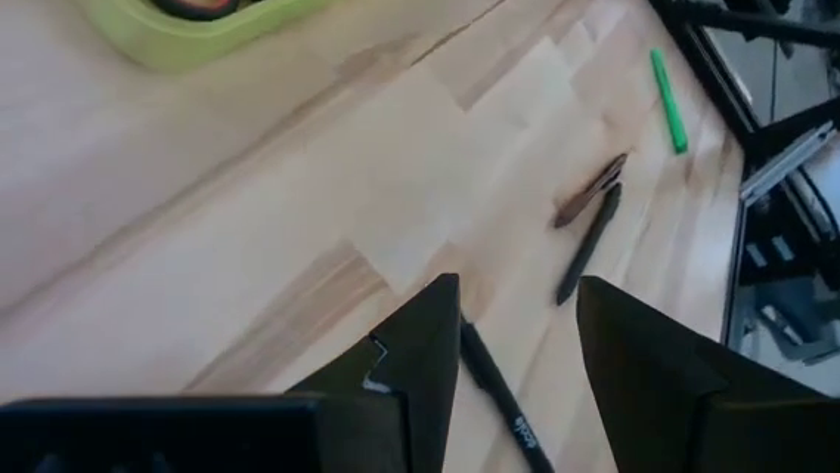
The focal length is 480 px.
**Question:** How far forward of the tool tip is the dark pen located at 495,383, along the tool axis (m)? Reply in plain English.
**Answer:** 0.111 m in the pointing direction.

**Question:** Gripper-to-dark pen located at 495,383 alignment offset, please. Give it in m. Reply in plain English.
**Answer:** The offset is 0.000 m to the left and 0.117 m down.

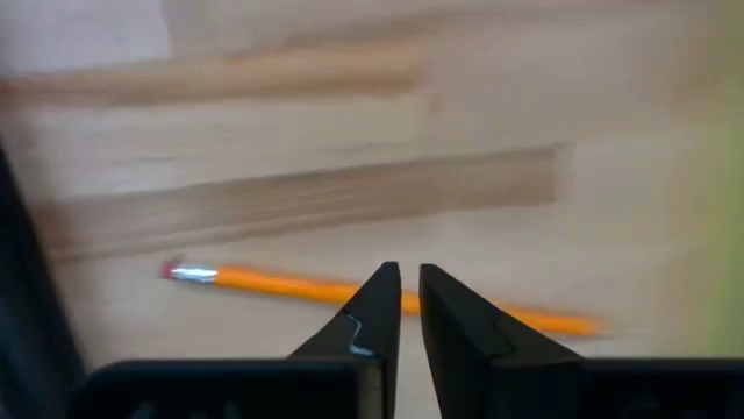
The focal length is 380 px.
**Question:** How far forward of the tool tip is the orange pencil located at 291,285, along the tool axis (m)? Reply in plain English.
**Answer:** 0.037 m in the pointing direction.

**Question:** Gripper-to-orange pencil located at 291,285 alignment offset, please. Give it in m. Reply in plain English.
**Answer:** The offset is 0.044 m to the left and 0.024 m down.

